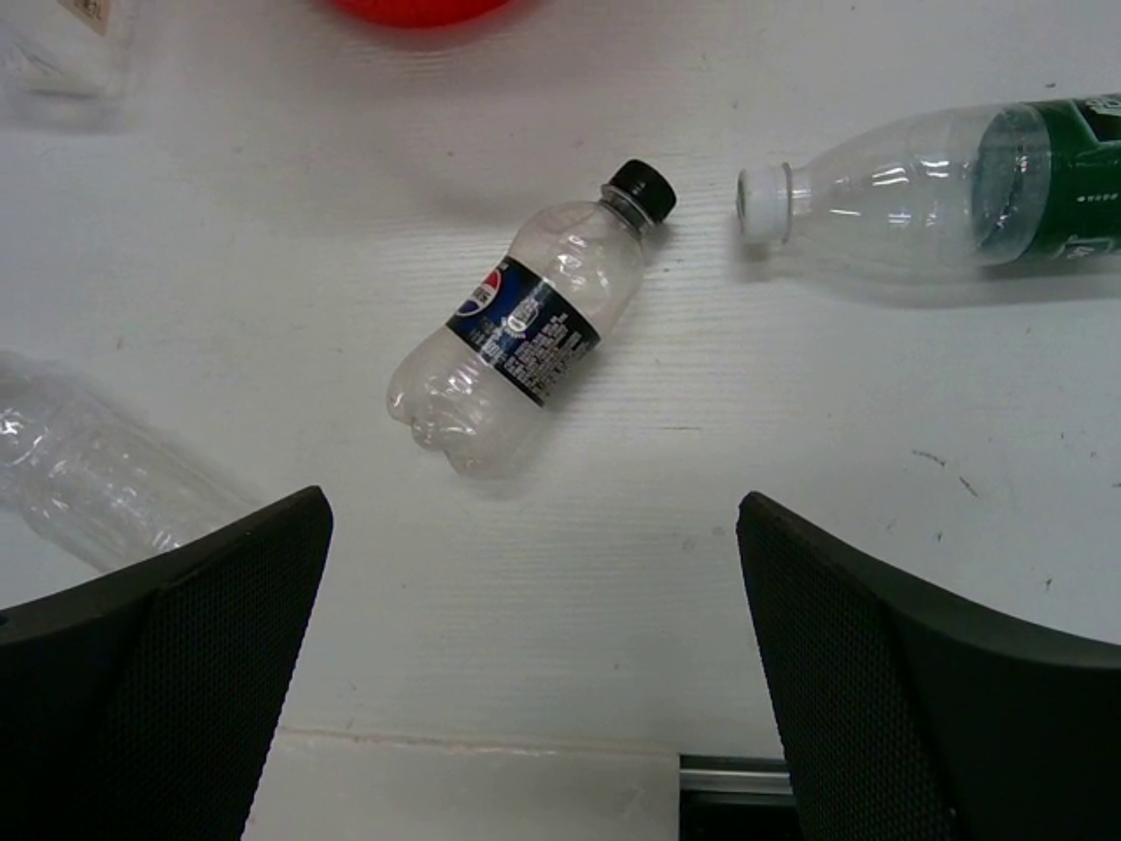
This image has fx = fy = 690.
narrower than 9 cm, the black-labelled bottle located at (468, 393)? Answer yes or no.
yes
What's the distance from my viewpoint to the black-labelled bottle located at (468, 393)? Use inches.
The black-labelled bottle located at (468, 393) sits about 11.2 in away.
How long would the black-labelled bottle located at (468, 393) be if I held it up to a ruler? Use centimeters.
It's about 15.5 cm long.
